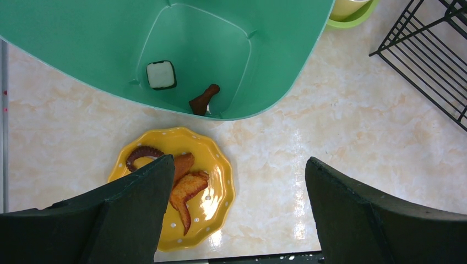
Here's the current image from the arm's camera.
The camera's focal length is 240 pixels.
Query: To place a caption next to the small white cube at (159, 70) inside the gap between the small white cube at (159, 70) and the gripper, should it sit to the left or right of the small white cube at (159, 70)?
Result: Right
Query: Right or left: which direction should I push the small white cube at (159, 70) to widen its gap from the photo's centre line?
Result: Left
